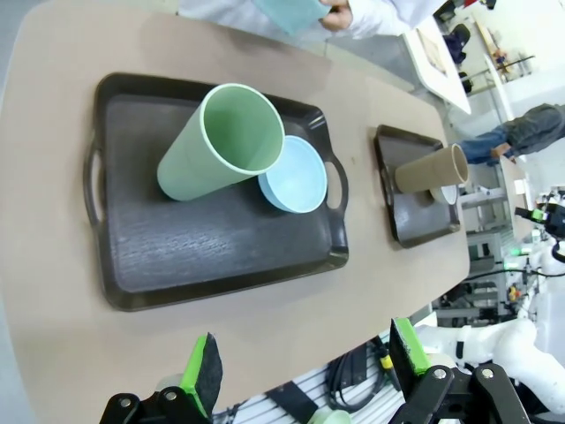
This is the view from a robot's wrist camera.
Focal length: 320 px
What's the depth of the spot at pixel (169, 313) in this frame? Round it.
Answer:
roughly 0.35 metres
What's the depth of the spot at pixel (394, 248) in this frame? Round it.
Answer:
roughly 0.68 metres
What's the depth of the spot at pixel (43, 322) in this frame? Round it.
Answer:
roughly 0.26 metres
